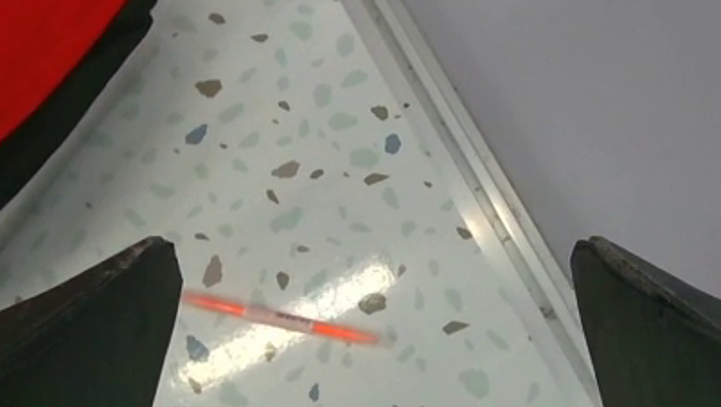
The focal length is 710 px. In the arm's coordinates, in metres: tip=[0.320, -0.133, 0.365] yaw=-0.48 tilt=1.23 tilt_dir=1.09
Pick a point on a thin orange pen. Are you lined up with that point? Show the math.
Thin orange pen: at (284, 321)
Spot straight below the gripper: (369, 372)
Error right in the image ≈ -0.058 m
Error up in the image ≈ 0.033 m
Image right, in the arm's axes = (cos(yaw), sin(yaw)) = (cos(-0.48), sin(-0.48)) = (0.887, -0.462)
Image up, in the arm's axes = (-sin(yaw), cos(yaw)) = (0.462, 0.887)
Move = error right · image right + error up · image up = -0.058 · (0.887, -0.462) + 0.033 · (0.462, 0.887) = (-0.036, 0.056) m
Goal = tip + move = (0.320, -0.133) + (-0.036, 0.056) = (0.284, -0.077) m
Length of the move = √((-0.036)² + 0.056²) = 0.067 m
Lined up (within 0.02 m)? 0.067 ≥ 0.02, so no
